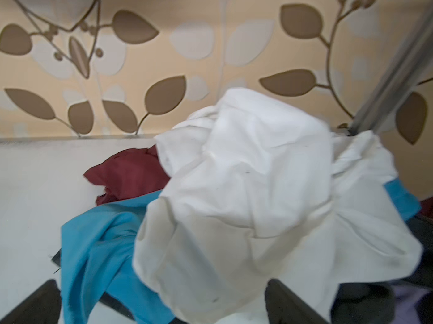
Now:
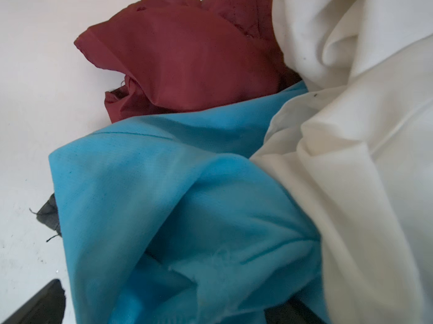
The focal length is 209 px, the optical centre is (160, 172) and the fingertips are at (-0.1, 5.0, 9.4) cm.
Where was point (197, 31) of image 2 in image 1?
[138, 163]
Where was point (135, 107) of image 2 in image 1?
[107, 201]
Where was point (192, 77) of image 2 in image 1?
[135, 184]
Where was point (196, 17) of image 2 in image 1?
[140, 158]
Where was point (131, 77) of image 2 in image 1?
[107, 187]
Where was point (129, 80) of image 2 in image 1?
[106, 188]
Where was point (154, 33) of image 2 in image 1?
[120, 167]
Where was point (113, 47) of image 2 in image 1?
[100, 175]
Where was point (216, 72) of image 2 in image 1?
[146, 180]
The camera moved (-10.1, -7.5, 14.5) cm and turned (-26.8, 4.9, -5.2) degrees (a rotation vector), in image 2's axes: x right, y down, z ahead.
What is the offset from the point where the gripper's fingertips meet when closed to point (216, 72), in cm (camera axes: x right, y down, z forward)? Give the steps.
Same point in image 1: (146, 180)
Lens distortion: small
Corrected for the turn = (146, 180) rotated by (26.8, -4.9, 5.2) degrees = (129, 73)
Parallax in x = 129 − 216 = -87 px
Pixels from centre = 129 − 160 = -31 px
Depth = (focal length × move right − pixels from centre × move ahead) ÷ parallax = (209 × (-10.1) − (-31) × 14.5) ÷ (-87) = (-2110.9 − (-449.5)) ÷ (-87) = -1661.4 ÷ (-87) = 19.1 cm
Right of the camera ≈ 5.1 cm
Down from the camera ≈ -8.6 cm
From the fingertips = (right, down, depth) − fingertips = (5.1, -8.6, 19.1) − (-0.1, 5.0, 9.4) = (5.2, -13.6, 9.7) cm
Would the fingertips close on that exact spot? no
